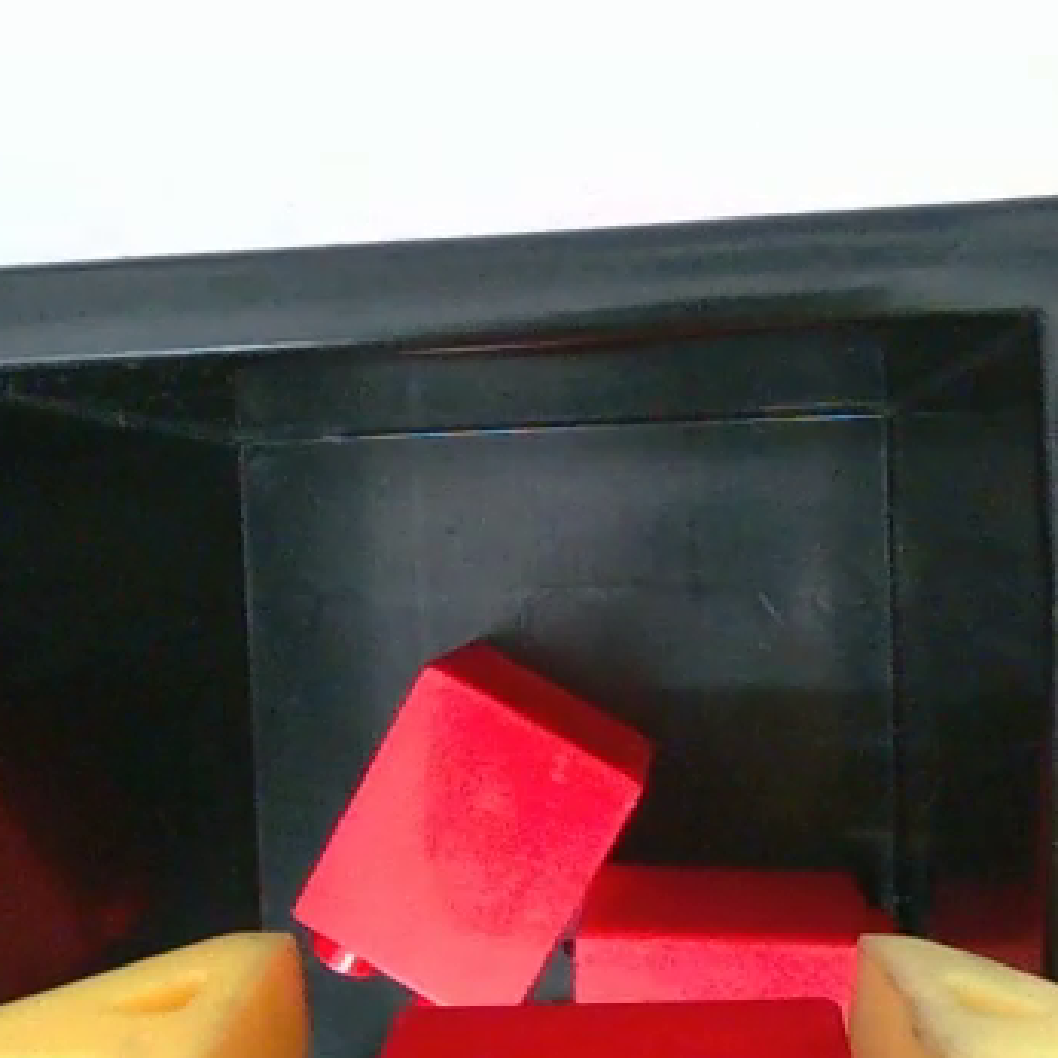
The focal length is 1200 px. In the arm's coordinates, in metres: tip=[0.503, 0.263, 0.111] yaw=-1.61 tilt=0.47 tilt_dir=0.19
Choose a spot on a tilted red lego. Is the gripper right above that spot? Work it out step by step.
Tilted red lego: at (477, 815)
Where the gripper would land: (575, 995)
Offset right in the image ≈ -0.018 m
Offset up in the image ≈ 0.002 m
Image right, in the arm's axes = (cos(yaw), sin(yaw)) = (cos(-1.61), sin(-1.61)) = (-0.039, -0.999)
Image up, in the arm's axes = (-sin(yaw), cos(yaw)) = (0.999, -0.039)
Move = offset right · image right + offset up · image up = -0.018 · (-0.039, -0.999) + 0.002 · (0.999, -0.039) = (0.003, 0.018) m
New position = tip + move = (0.503, 0.263) + (0.003, 0.018) = (0.506, 0.281) m
Distance to move = √(0.003² + 0.018²) = 0.018 m
Lined up (within 0.02 m)? 0.018 < 0.02, so yes
